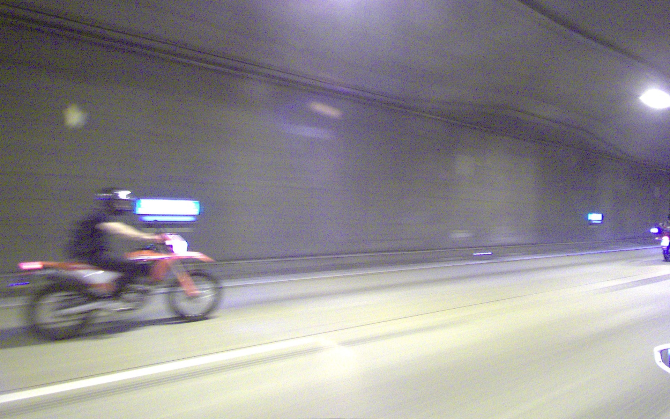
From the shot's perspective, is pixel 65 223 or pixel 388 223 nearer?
pixel 65 223

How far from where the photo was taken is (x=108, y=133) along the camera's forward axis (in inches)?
285

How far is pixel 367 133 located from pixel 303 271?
473 cm

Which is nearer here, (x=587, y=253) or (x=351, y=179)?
(x=351, y=179)

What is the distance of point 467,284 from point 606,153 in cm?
1819

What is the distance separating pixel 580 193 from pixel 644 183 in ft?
29.4

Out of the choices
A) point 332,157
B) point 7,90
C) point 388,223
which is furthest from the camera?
point 388,223

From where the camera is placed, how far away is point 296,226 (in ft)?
31.7

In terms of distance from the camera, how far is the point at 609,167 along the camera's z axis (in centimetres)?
1992

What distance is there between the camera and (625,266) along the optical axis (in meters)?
10.4

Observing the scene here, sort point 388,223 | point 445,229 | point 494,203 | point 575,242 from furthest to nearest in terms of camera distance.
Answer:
point 575,242 > point 494,203 > point 445,229 > point 388,223

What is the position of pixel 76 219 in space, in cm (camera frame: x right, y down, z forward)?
(-540, 16, 712)

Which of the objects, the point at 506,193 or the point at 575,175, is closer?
the point at 506,193

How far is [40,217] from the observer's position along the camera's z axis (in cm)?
678

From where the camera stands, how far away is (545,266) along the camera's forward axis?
1014cm

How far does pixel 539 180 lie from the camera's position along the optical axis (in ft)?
52.5

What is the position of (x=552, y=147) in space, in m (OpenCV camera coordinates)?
(10.34, -2.99, 16.50)

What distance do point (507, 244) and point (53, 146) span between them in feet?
50.3

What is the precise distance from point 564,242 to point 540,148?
449 cm

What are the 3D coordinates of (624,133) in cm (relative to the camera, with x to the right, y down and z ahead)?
(1469, -386, 1760)

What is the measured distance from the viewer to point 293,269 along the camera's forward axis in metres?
8.50

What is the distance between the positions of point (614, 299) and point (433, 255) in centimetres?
522

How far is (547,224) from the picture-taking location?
16616 millimetres
